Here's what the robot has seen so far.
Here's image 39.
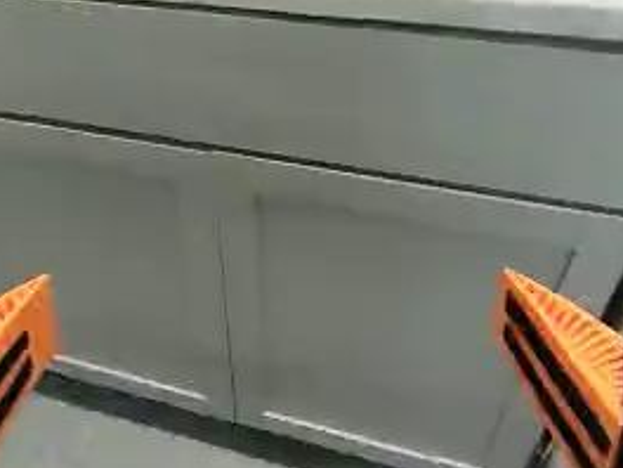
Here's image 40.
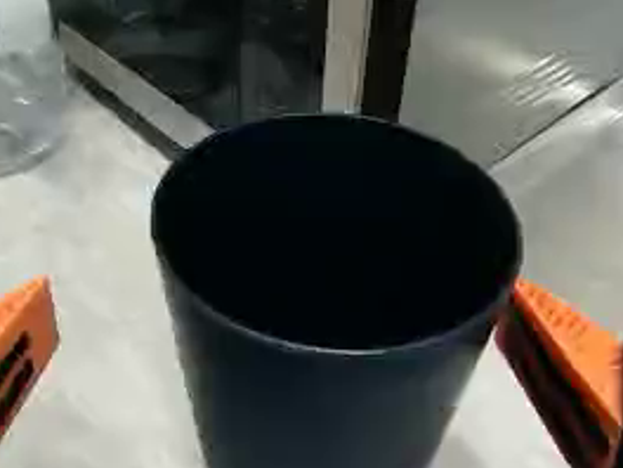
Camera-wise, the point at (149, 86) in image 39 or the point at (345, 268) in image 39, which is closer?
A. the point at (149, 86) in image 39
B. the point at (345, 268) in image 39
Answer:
A
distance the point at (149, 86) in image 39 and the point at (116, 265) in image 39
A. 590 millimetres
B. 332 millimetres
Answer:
B
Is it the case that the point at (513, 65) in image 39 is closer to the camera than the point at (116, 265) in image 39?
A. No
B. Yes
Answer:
B
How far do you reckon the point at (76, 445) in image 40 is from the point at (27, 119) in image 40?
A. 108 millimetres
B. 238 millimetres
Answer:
B
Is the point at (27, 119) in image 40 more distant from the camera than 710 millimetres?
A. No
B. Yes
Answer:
A
